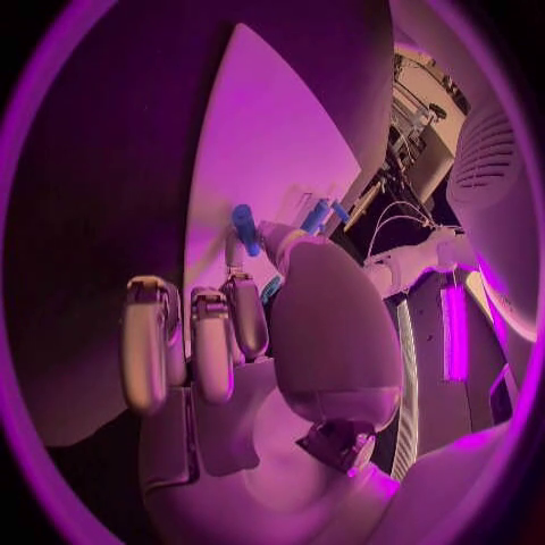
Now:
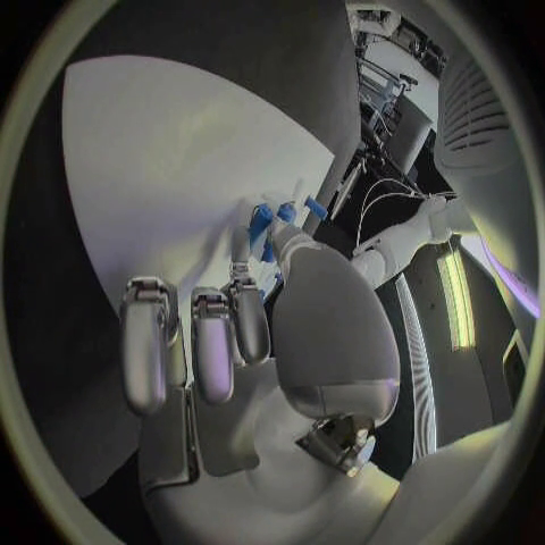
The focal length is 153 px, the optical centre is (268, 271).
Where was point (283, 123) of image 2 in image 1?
[333, 134]
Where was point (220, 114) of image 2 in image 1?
[301, 115]
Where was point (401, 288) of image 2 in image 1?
[402, 315]
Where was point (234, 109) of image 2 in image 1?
[309, 115]
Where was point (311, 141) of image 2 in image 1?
[347, 153]
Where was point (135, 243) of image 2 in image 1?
[223, 186]
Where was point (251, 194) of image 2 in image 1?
[300, 183]
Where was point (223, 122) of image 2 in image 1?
[301, 121]
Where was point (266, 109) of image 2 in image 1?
[326, 121]
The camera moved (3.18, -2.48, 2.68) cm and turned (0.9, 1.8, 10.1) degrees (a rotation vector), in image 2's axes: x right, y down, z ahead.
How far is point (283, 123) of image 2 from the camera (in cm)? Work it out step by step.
In image 1: (333, 134)
Lens distortion: too large to triangulate
Estimated depth ≈ 10.9 cm
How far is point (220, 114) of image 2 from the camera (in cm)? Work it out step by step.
In image 1: (301, 115)
Lens distortion: too large to triangulate
Estimated depth ≈ 6.5 cm
